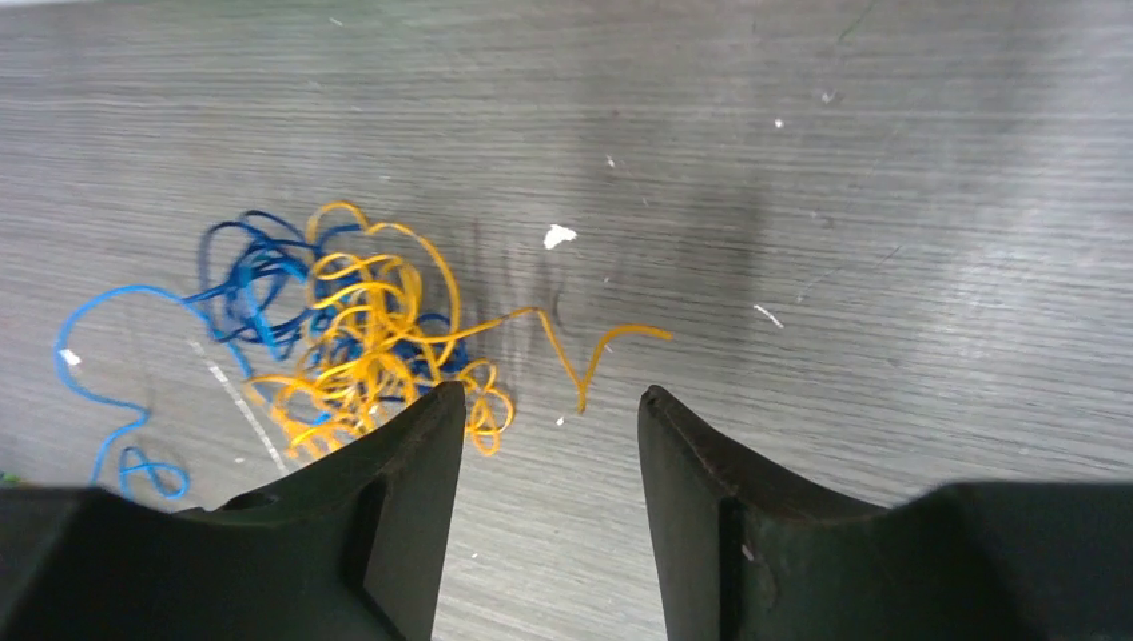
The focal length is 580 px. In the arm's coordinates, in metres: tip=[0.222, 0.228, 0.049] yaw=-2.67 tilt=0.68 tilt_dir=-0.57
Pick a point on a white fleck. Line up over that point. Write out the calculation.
White fleck: at (559, 237)
Going straight down, the gripper lands at: (596, 351)
Gap right in the image ~ -0.012 m
Gap up in the image ~ 0.035 m
Image right, in the arm's axes = (cos(yaw), sin(yaw)) = (cos(-2.67), sin(-2.67)) = (-0.891, -0.454)
Image up, in the arm's axes = (-sin(yaw), cos(yaw)) = (0.454, -0.891)
Move = gap right * image right + gap up * image up = -0.012 * (-0.891, -0.454) + 0.035 * (0.454, -0.891) = (0.027, -0.026) m
Goal = tip + move = (0.222, 0.228) + (0.027, -0.026) = (0.249, 0.202) m
Length of the move = sqrt(0.027**2 + (-0.026)**2) = 0.037 m
Already lined up (within 0.02 m)? 0.037 >= 0.02, so no
